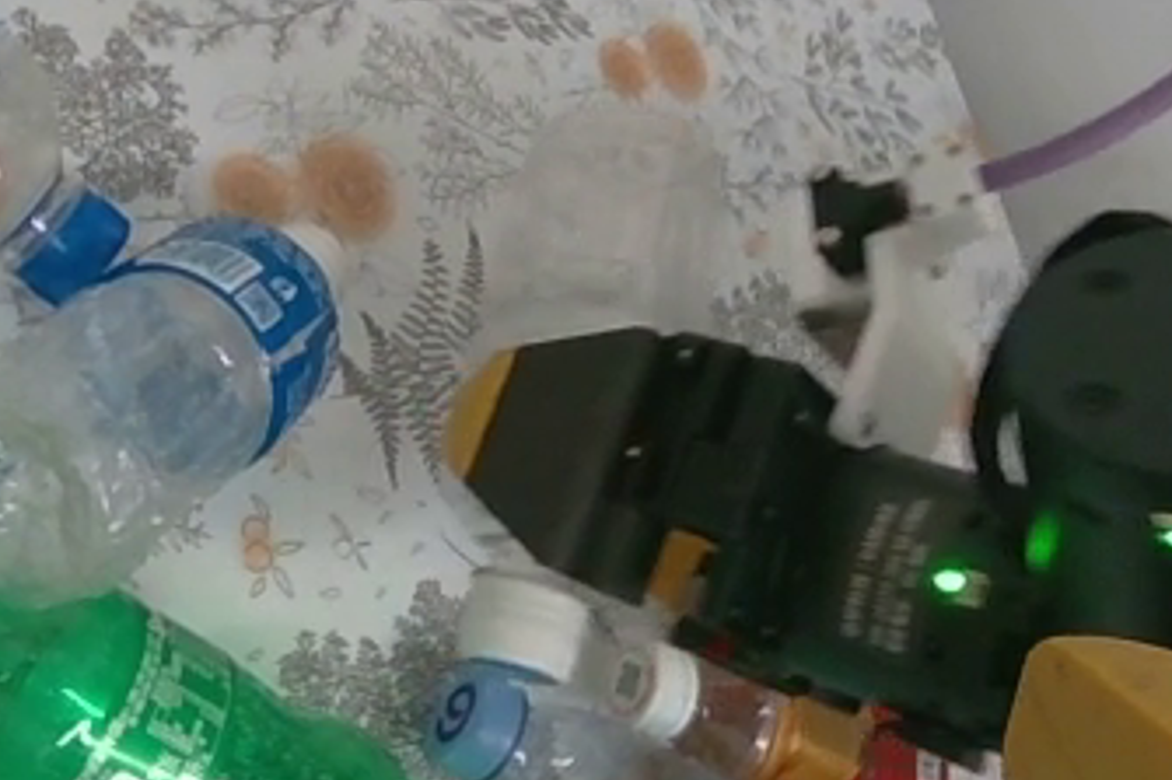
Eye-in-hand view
depth at the blue cap located at (477, 718): 16.0 in
true width of the blue cap located at (477, 718): 1.1 in
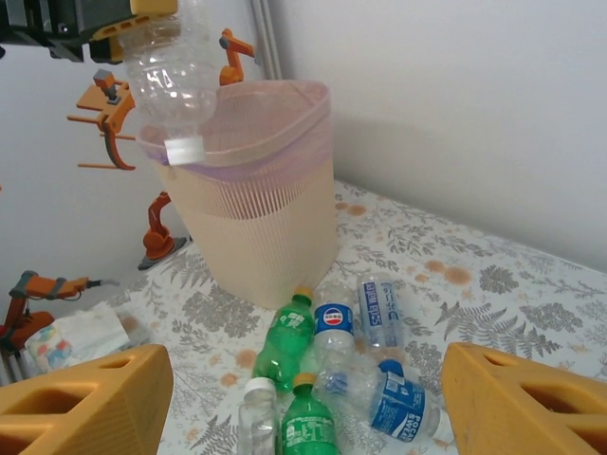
depth at the orange cap located at (304, 378): 18.3 in
true width of the blue-capped bottle located at (334, 299): 2.1 in
